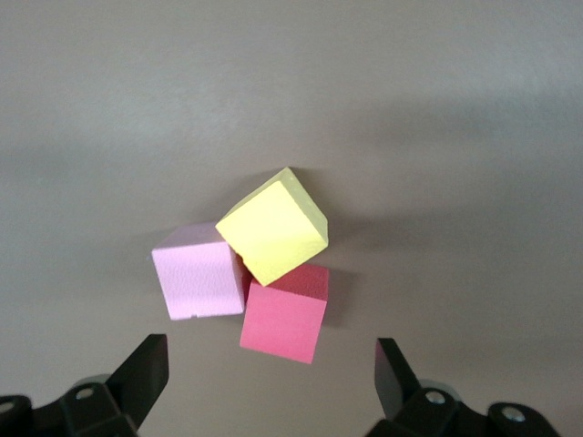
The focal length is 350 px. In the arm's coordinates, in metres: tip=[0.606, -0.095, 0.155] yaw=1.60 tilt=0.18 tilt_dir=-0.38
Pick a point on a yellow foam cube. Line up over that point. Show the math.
Yellow foam cube: at (276, 228)
Going straight down, the gripper lands at: (289, 273)
Gap right in the image ≈ -0.008 m
Gap up in the image ≈ 0.035 m
Image right, in the arm's axes = (cos(yaw), sin(yaw)) = (cos(1.60), sin(1.60)) = (-0.029, 1.000)
Image up, in the arm's axes = (-sin(yaw), cos(yaw)) = (-1.000, -0.029)
Move = gap right × image right + gap up × image up = -0.008 × (-0.029, 1.000) + 0.035 × (-1.000, -0.029) = (-0.035, -0.009) m
Goal = tip + move = (0.606, -0.095) + (-0.035, -0.009) = (0.571, -0.104) m
Distance to move = √((-0.035)² + (-0.009)²) = 0.036 m
Lined up to begin with (within 0.02 m)? 0.036 ≥ 0.02, so no
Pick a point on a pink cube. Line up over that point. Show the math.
Pink cube: at (284, 314)
Going straight down, the gripper lands at: (289, 273)
Gap right in the image ≈ -0.005 m
Gap up in the image ≈ -0.037 m
Image right, in the arm's axes = (cos(yaw), sin(yaw)) = (cos(1.60), sin(1.60)) = (-0.029, 1.000)
Image up, in the arm's axes = (-sin(yaw), cos(yaw)) = (-1.000, -0.029)
Move = gap right × image right + gap up × image up = -0.005 × (-0.029, 1.000) + (-0.037) × (-1.000, -0.029) = (0.037, -0.004) m
Goal = tip + move = (0.606, -0.095) + (0.037, -0.004) = (0.643, -0.099) m
Distance to move = √(0.037² + (-0.004)²) = 0.037 m
Lined up to begin with (within 0.02 m)? 0.037 ≥ 0.02, so no
